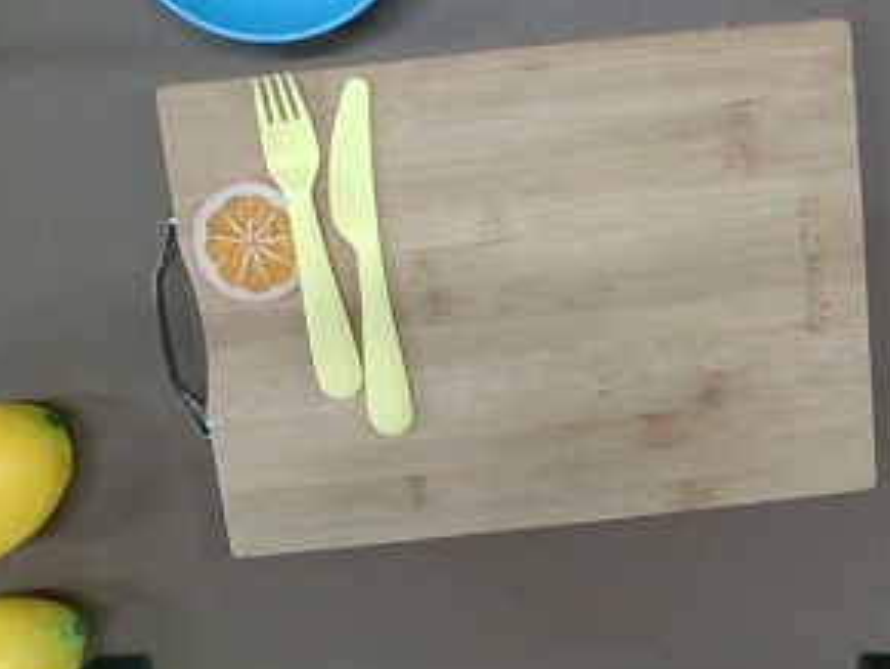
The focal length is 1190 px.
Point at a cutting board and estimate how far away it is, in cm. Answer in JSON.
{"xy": [624, 250], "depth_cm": 57.4}
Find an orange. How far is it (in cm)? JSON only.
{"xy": [243, 234], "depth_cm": 56.0}
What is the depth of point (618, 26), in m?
0.569
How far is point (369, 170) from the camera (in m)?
0.559
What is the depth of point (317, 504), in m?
0.588
